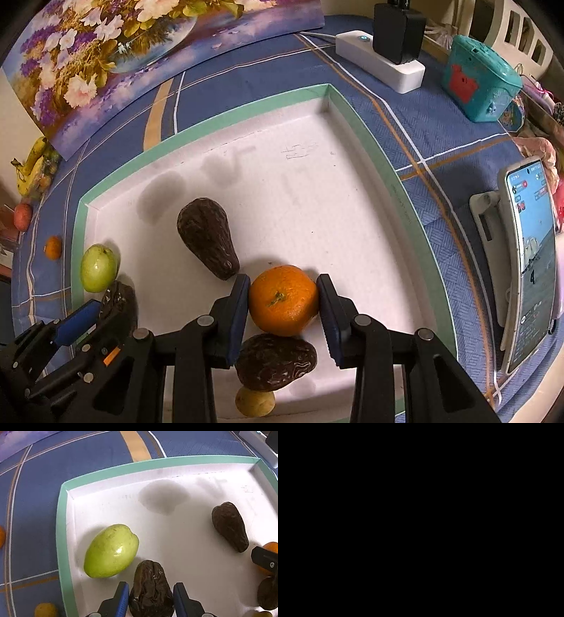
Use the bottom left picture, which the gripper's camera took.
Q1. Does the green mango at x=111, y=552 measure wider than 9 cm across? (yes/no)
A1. No.

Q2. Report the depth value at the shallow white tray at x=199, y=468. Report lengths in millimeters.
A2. 193 mm.

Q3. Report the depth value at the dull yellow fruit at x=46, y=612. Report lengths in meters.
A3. 0.117 m.

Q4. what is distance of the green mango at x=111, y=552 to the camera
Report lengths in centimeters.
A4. 12.3 cm.

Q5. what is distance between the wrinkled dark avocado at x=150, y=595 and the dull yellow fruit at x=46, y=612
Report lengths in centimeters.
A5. 9.9 cm.

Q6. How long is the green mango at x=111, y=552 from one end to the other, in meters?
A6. 0.052 m.

